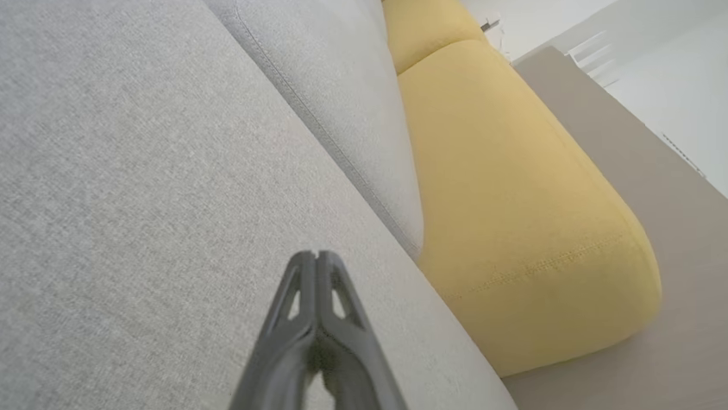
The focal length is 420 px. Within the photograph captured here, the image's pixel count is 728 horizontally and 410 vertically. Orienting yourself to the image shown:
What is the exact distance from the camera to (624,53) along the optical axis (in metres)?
1.89

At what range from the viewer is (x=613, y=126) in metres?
1.32

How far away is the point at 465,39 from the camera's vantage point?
1.66m

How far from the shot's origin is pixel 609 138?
129.8 centimetres

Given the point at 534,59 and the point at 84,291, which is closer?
the point at 84,291

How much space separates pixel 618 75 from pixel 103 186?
2.15m

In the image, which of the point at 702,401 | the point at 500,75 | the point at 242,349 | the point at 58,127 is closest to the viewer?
the point at 58,127

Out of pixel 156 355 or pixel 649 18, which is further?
pixel 649 18

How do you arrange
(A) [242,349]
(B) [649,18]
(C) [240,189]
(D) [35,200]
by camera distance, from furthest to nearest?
(B) [649,18] → (C) [240,189] → (A) [242,349] → (D) [35,200]

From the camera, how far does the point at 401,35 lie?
1.93 m

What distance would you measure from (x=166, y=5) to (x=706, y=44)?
2.07 meters

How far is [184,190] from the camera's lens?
0.21 meters

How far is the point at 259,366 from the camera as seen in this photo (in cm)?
6.7

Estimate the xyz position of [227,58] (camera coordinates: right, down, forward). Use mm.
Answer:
(-114, -123, 348)

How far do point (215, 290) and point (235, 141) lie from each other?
0.386ft

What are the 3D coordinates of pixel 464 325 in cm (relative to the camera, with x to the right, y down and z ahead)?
(18.5, 22.6, 80.1)

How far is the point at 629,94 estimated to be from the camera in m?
1.77

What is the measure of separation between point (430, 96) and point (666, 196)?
66.9 centimetres

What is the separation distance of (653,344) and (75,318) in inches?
38.75

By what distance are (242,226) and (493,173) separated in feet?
2.55

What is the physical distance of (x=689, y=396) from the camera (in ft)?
2.46

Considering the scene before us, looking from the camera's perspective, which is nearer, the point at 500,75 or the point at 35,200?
the point at 35,200

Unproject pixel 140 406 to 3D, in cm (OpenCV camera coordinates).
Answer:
(-8.4, 7.6, 14.6)
